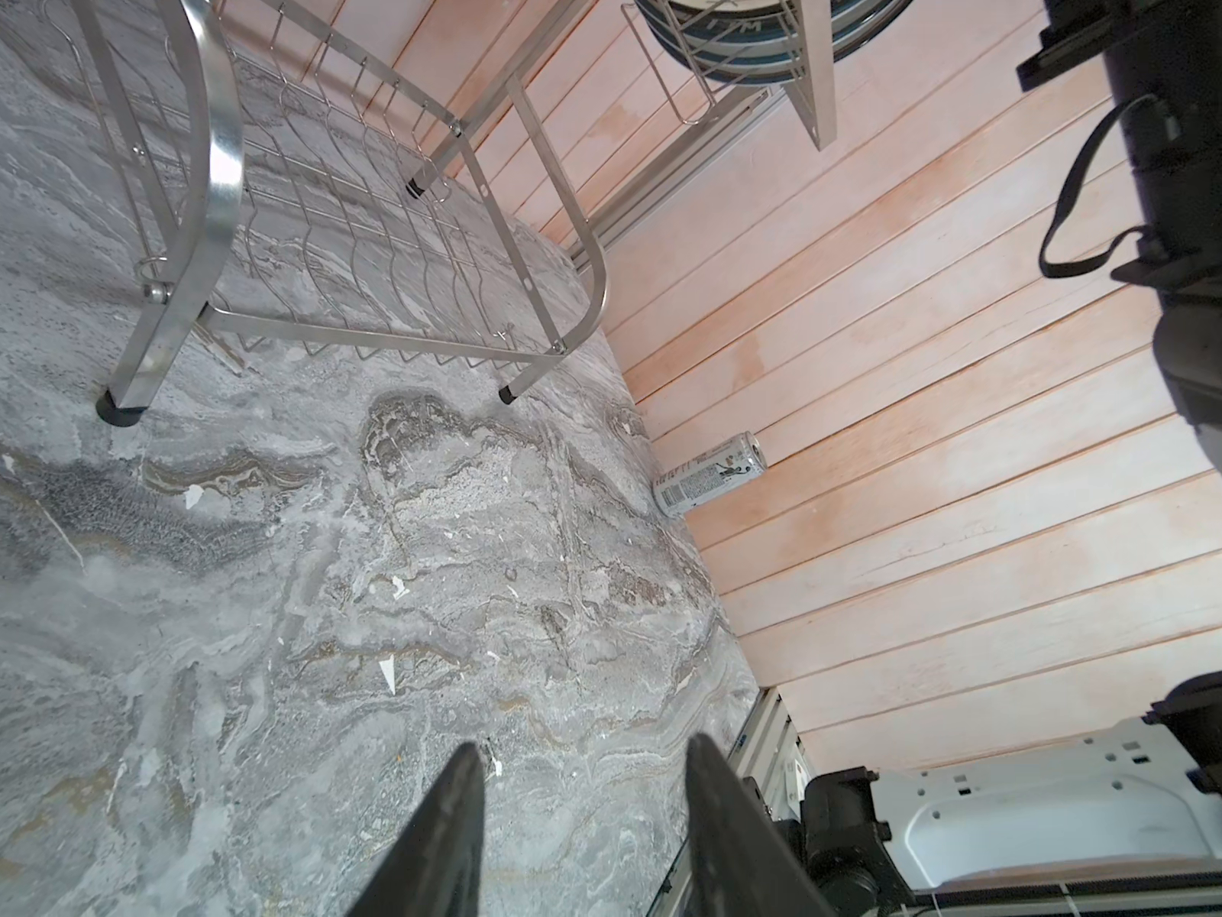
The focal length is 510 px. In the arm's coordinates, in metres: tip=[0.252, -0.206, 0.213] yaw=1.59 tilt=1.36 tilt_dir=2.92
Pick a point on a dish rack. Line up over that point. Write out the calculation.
Dish rack: at (311, 234)
Where the gripper would land: (164, 905)
Offset right in the image: about -0.096 m (measured parallel to the ground, though from here the point appears right of the landing spot)
Offset up in the image: about 0.374 m
Image right, in the arm's axes = (cos(yaw), sin(yaw)) = (cos(1.59), sin(1.59)) = (-0.019, 1.000)
Image up, in the arm's axes = (-sin(yaw), cos(yaw)) = (-1.000, -0.019)
Move = offset right * image right + offset up * image up = -0.096 * (-0.019, 1.000) + 0.374 * (-1.000, -0.019) = (-0.372, -0.103) m
New position = tip + move = (0.252, -0.206) + (-0.372, -0.103) = (-0.120, -0.309) m
Distance to move = sqrt((-0.372)^2 + (-0.103)^2) = 0.386 m
Lined up to begin with (within 0.02 m)? 0.386 >= 0.02, so no
